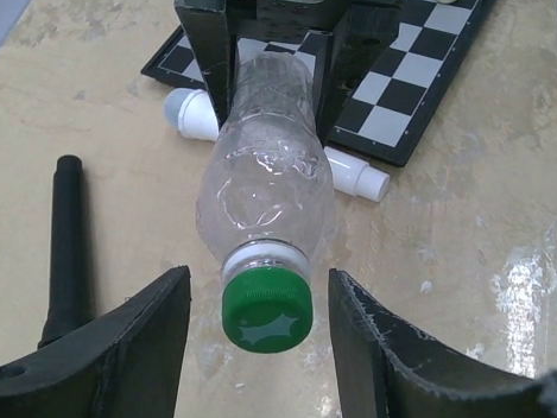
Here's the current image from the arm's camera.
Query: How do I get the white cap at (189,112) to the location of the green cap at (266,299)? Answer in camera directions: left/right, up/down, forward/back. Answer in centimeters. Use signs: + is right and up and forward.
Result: [8.4, -11.7, -30.2]
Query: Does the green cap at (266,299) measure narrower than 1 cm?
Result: No.
